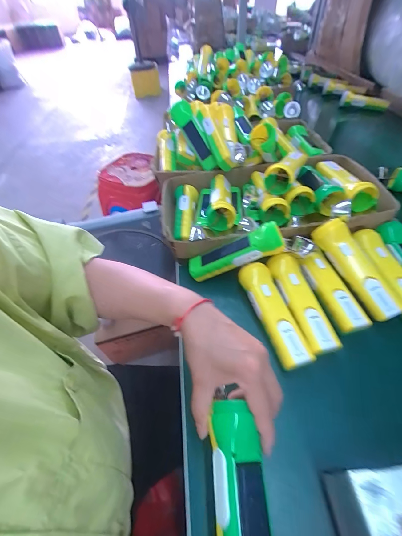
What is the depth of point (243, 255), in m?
0.40
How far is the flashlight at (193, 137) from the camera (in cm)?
56.4
